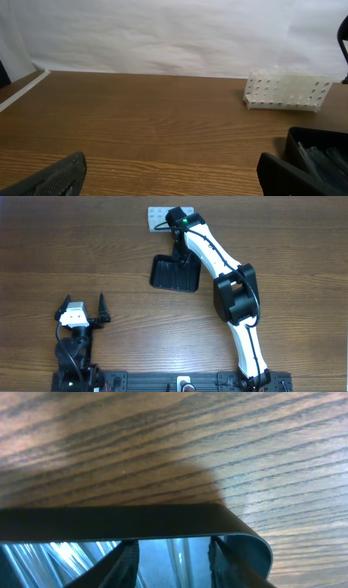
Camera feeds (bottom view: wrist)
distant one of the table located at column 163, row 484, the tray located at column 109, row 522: the table
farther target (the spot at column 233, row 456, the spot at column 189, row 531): the spot at column 233, row 456
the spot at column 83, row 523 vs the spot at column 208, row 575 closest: the spot at column 83, row 523
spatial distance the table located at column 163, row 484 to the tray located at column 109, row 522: 0.04 m
